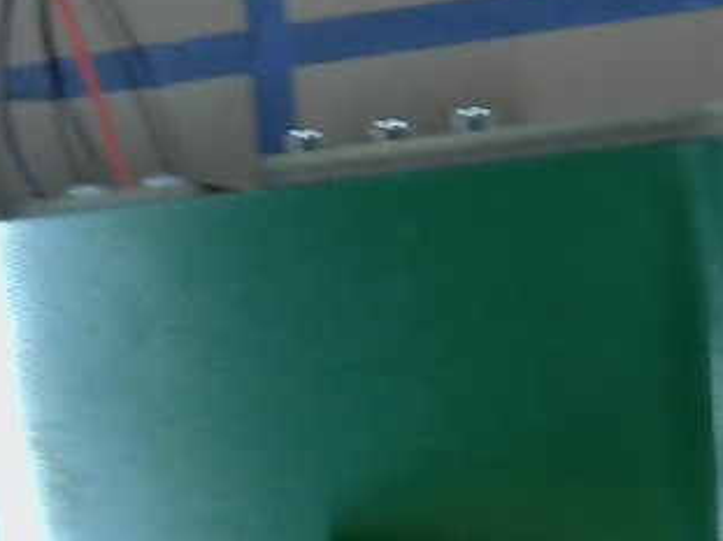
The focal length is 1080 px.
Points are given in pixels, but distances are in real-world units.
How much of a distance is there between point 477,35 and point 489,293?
88 millimetres

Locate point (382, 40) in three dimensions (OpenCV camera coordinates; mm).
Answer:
(5, -51, 246)

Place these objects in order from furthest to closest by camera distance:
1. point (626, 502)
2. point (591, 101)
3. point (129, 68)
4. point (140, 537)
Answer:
point (129, 68) → point (591, 101) → point (140, 537) → point (626, 502)

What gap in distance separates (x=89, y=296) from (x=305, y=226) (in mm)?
41

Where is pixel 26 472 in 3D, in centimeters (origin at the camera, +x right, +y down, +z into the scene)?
(-6.0, 3.6, 19.2)

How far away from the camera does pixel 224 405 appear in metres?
0.183

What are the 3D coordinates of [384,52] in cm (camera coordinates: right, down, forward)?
(0.5, -4.9, 24.6)

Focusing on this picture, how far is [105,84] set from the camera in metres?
0.262

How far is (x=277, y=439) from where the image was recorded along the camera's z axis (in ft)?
0.595

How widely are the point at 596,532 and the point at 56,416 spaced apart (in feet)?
0.313

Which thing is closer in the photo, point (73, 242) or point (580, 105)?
point (73, 242)

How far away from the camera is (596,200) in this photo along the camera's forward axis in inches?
6.62

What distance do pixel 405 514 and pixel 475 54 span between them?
111mm

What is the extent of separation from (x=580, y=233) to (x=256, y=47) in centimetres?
11.2

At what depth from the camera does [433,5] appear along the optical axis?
243 millimetres

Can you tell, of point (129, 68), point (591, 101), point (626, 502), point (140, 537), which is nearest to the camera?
point (626, 502)

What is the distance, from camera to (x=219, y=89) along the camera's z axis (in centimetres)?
25.5

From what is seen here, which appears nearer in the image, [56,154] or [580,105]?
[580,105]

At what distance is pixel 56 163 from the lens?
0.868 ft

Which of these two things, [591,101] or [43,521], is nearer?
[43,521]

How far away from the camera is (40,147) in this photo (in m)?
0.266

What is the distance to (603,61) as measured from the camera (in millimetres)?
234
